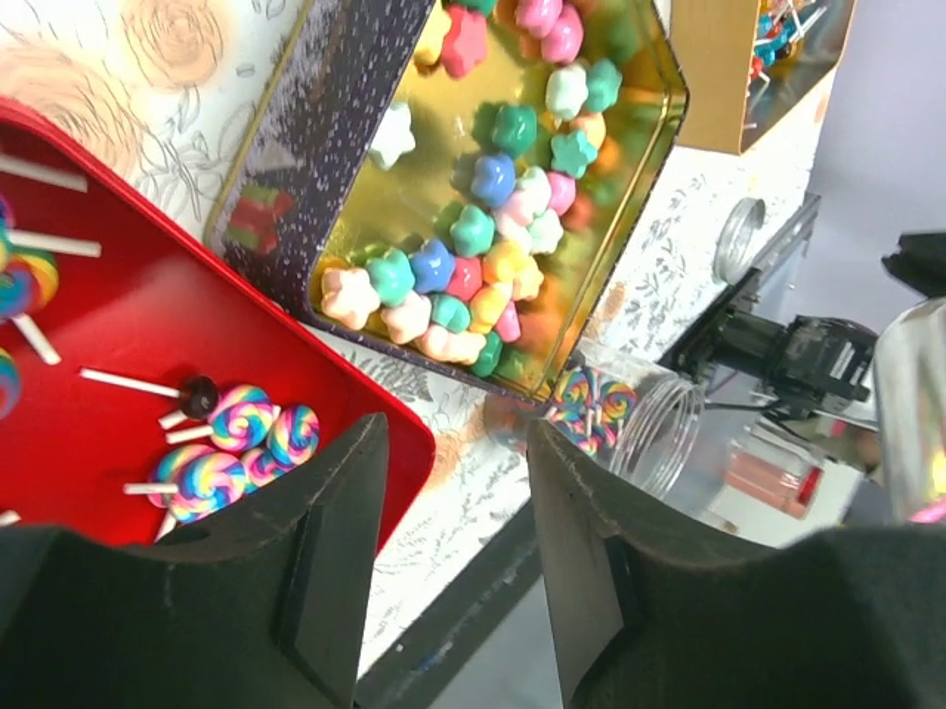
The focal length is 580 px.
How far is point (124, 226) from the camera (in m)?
0.17
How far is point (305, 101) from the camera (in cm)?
17.0
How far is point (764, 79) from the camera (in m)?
0.45
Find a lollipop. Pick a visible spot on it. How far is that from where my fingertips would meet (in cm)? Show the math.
Where the fingertips would meet: at (456, 430), depth ≈ 14.9 cm
Lollipop: at (293, 435), depth ≈ 22.8 cm
Forward = object depth − fingertip depth = 22.8 − 14.9 = 7.9 cm
Right of the fingertips ≈ -6.5 cm
Down from the fingertips ≈ 1.2 cm
Total distance = √(forward² + right² + down²) = √(7.9² + (-6.5)² + 1.2²) = 10.3 cm
